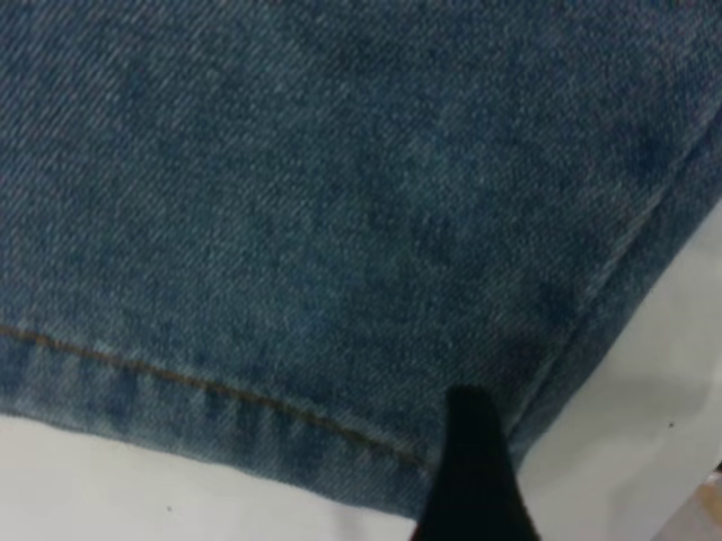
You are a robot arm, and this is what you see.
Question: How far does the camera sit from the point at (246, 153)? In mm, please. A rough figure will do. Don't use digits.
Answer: one hundred thirteen millimetres

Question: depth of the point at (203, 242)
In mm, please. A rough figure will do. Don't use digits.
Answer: one hundred eighteen millimetres

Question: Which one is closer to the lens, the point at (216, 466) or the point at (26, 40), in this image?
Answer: the point at (26, 40)

